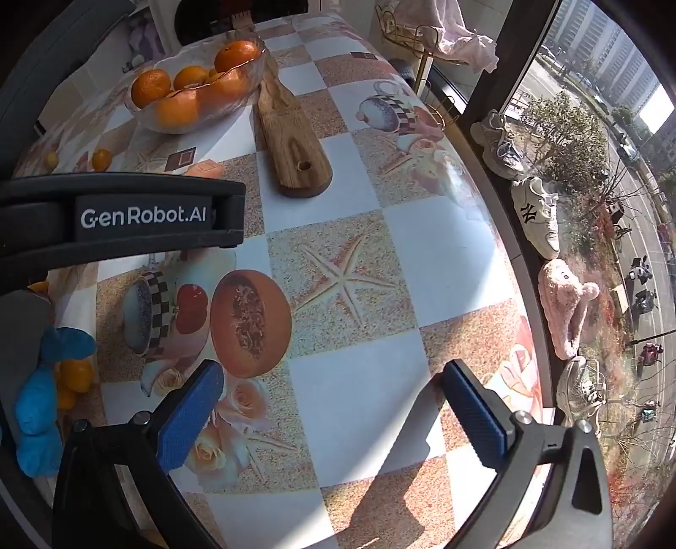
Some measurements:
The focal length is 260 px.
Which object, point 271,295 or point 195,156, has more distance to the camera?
That would be point 195,156.

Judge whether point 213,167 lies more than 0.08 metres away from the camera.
yep

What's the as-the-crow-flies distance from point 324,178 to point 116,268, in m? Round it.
Approximately 0.14 metres.

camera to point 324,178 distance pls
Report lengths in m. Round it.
0.13 metres from the camera.

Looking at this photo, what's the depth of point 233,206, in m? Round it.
Looks like 0.08 metres.

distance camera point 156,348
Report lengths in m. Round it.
Point 156,348 sits about 0.10 metres away.

